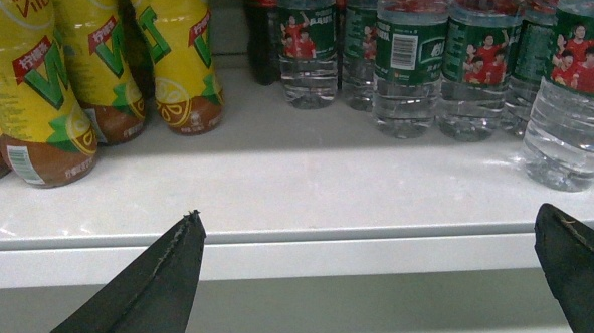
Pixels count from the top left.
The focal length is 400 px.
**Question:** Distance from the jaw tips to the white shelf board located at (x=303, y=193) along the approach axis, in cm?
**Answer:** 19.0 cm from the fingertips.

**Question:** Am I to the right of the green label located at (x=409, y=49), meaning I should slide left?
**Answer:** No

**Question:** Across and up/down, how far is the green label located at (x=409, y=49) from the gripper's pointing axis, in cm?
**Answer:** You'd move 6.3 cm to the right and 4.1 cm down.

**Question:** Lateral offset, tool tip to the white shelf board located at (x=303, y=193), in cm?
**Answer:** Something like 3.0 cm to the left.

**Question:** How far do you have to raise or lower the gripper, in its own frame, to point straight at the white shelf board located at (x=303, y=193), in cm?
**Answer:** Move 13.7 cm down.

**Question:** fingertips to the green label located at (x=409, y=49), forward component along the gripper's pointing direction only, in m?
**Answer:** 0.270 m ahead.

